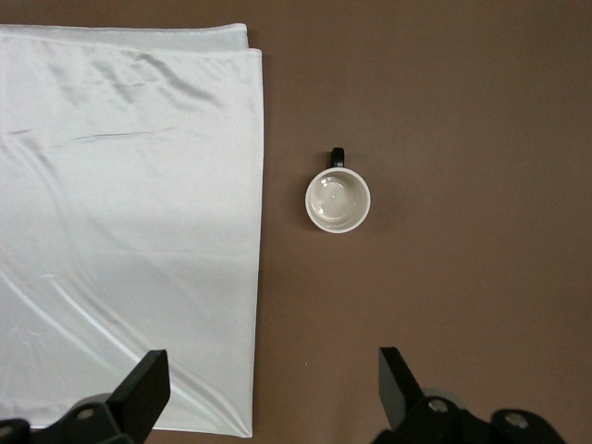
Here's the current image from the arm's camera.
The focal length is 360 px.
Camera distance of the spot at (x=319, y=53) in centimetres?
Answer: Approximately 57.4 centimeters.
Is the cloth at (x=129, y=231) less than 140 centimeters from the camera?
Answer: Yep.
How far off is the mug at (x=338, y=201) from whoever took this picture in centimetres?
Answer: Approximately 58.8 centimeters.
